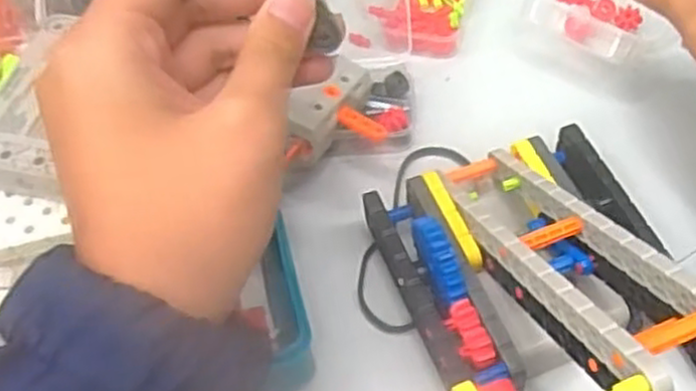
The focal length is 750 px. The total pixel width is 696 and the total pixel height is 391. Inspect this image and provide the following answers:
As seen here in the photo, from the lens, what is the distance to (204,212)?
21.5 centimetres

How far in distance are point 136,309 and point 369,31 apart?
0.246m

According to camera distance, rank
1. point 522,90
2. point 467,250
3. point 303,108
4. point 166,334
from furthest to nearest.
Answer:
point 522,90 → point 303,108 → point 467,250 → point 166,334

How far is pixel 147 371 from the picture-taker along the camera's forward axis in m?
0.210

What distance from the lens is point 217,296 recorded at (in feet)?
0.723

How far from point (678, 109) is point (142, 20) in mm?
260

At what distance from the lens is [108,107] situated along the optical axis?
21.9 cm

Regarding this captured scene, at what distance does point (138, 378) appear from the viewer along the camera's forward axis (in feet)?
0.686

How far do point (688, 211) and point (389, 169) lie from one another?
0.142m

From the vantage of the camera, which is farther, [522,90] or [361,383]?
[522,90]

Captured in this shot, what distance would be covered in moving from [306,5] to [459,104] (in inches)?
5.75

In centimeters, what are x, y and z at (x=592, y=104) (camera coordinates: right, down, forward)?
(12.7, -4.8, 37.5)

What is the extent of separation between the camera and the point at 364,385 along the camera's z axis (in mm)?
302

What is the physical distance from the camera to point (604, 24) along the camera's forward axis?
0.394 metres

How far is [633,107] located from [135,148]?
255 millimetres

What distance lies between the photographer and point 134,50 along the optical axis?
22.4 centimetres

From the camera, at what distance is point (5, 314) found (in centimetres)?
21.5

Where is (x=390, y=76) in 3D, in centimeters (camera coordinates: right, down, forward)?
(2.3, -5.9, 37.5)

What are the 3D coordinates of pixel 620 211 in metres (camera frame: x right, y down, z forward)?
(0.113, 0.007, 0.298)

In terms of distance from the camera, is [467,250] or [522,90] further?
[522,90]

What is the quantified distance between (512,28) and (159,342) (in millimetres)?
274

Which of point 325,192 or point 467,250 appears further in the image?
point 325,192

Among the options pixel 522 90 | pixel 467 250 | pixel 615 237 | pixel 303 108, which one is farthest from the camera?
pixel 522 90
